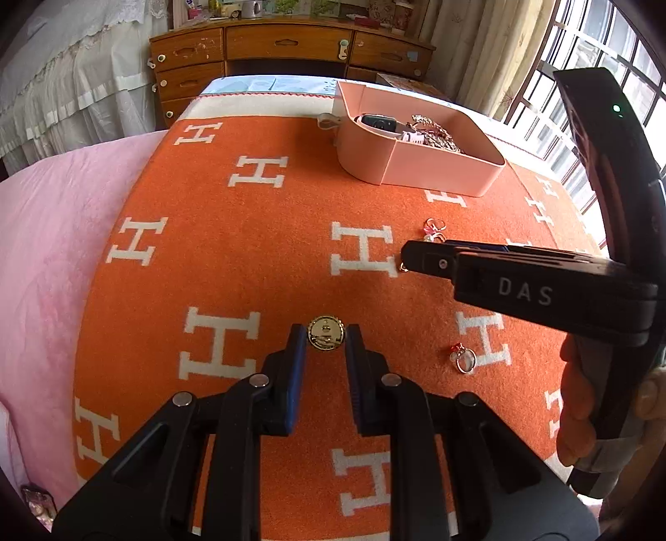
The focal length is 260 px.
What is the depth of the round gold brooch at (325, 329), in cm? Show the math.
Physical size ≈ 1.7 cm
Endpoints: (325, 315), (325, 351)
Size in pixels = 351 - 315 = 36 px
Distance from the camera = focal length * physical size / size in pixels = 260 * 1.7 / 36 = 12.3 cm
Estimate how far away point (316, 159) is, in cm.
22.4
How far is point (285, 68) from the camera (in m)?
0.818
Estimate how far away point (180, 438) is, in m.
0.046
